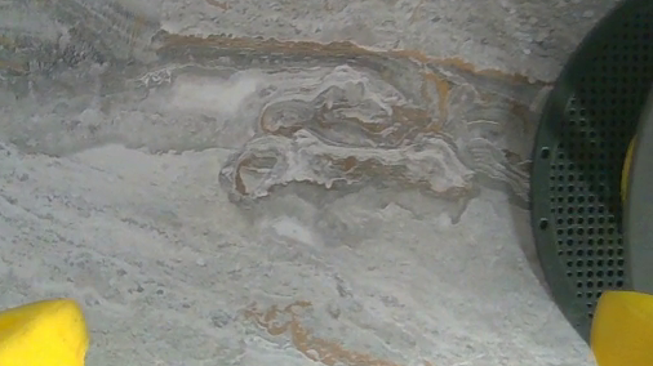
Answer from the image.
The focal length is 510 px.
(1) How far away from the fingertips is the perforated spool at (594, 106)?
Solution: I'd put it at 16.9 centimetres.
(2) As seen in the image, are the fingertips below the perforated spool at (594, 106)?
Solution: Yes.
